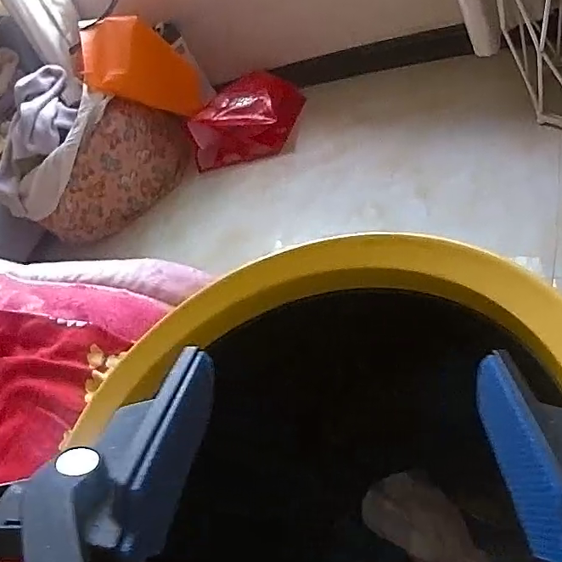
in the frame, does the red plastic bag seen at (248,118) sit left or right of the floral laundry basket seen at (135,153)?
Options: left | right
right
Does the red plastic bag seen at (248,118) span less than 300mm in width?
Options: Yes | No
No
